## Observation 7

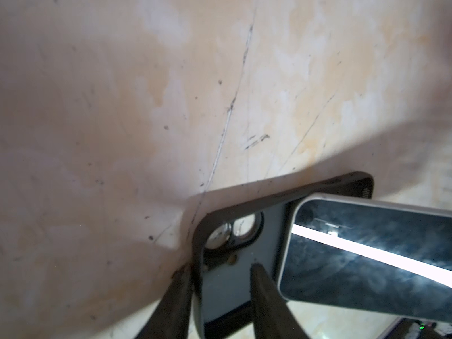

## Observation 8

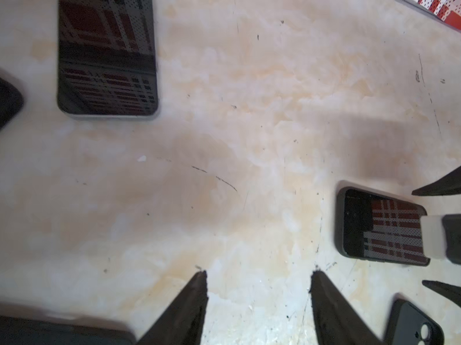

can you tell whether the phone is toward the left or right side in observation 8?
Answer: left
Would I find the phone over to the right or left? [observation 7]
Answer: right
